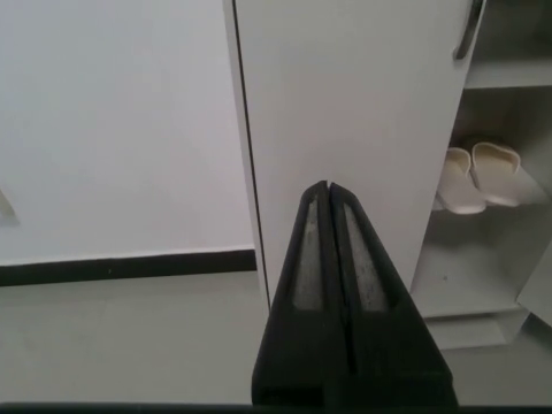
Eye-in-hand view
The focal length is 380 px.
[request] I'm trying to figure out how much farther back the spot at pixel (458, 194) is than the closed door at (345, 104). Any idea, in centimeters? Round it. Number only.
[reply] 19
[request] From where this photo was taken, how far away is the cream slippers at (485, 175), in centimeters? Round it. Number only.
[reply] 62
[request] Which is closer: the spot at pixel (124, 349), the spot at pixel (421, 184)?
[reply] spot at pixel (421, 184)
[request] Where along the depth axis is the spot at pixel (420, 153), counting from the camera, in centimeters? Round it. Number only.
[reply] 44
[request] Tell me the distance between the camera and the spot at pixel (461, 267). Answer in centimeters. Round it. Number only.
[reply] 75
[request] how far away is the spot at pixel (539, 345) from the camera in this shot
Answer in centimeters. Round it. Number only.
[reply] 75
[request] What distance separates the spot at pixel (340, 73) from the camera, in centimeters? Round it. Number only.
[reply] 37
